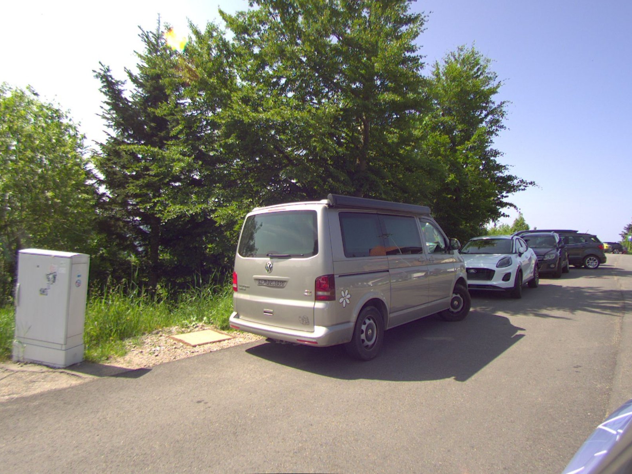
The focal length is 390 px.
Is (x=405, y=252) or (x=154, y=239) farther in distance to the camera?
(x=154, y=239)

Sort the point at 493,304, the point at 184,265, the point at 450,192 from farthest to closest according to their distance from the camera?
the point at 450,192 > the point at 184,265 > the point at 493,304

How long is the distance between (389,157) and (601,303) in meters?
5.55

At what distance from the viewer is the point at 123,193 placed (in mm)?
10312

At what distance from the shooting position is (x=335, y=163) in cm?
1029

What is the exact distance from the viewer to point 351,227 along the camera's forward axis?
4871 mm

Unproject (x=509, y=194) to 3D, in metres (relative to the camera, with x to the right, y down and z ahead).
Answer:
(9.03, -1.90, 18.85)

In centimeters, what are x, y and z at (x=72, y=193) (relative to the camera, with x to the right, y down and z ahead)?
(-607, -104, 947)

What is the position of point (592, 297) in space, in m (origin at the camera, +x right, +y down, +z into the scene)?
(6.53, 1.37, 9.67)

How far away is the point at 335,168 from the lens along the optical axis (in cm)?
942

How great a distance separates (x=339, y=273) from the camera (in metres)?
4.54

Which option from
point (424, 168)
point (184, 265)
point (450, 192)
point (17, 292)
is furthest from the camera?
point (450, 192)

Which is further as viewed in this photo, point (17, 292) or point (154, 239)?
point (154, 239)

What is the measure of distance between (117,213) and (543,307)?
1096 cm

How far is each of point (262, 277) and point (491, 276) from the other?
22.0ft

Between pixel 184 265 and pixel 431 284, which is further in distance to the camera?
pixel 184 265

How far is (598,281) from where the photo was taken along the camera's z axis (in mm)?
12791

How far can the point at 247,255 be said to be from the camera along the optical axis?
17.2 feet

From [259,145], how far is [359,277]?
5590 mm

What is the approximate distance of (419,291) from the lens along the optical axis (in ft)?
19.6

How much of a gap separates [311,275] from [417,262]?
2.12 metres

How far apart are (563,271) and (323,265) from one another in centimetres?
1564

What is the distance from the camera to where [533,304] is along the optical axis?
885 centimetres
